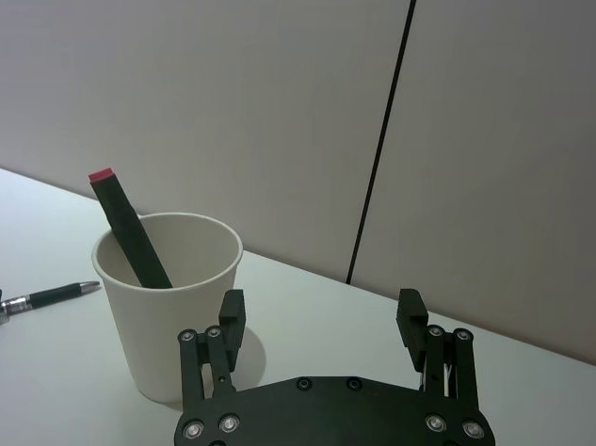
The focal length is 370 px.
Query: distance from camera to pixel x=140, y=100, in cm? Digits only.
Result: 40.6
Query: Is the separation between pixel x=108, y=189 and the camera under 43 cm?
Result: Yes.
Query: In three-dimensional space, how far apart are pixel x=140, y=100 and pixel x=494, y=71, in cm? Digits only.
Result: 34.8
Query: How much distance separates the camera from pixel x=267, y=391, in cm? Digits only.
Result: 11.6
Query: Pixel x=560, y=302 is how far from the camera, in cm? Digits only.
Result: 33.3
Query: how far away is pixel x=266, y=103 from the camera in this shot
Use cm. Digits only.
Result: 35.6
